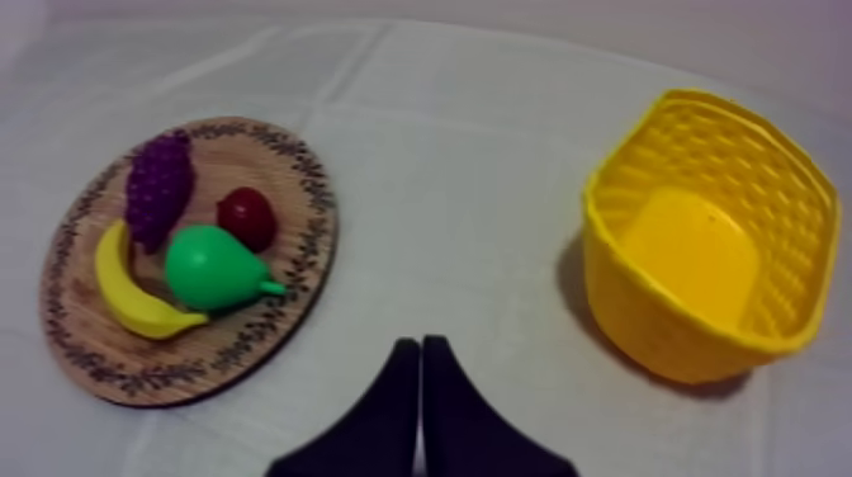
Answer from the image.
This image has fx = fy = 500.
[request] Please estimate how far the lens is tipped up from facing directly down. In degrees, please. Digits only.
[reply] 35
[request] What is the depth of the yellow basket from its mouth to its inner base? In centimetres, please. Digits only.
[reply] 10.1
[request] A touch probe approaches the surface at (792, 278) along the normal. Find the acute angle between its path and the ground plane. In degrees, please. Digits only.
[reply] 15
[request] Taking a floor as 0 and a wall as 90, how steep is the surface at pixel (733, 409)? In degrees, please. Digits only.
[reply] 0
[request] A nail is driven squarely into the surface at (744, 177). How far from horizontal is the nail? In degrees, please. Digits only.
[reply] 12
